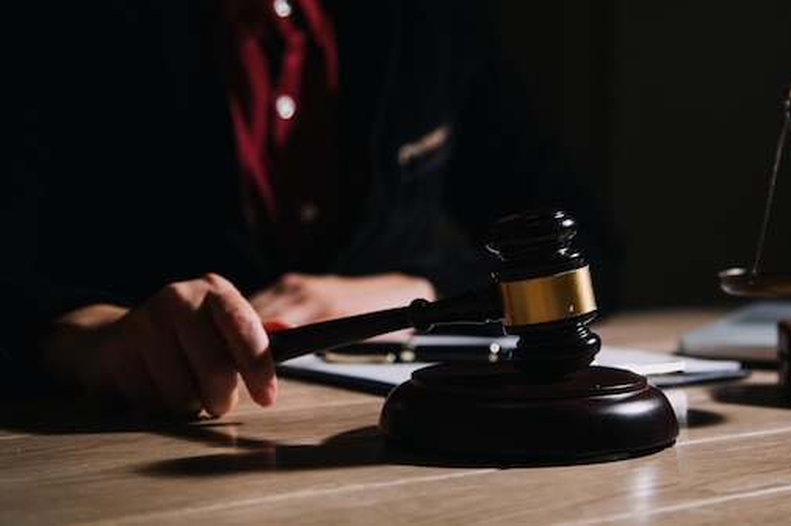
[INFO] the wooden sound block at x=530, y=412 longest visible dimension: 5in
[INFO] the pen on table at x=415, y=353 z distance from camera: 43in
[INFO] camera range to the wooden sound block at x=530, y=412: 33in
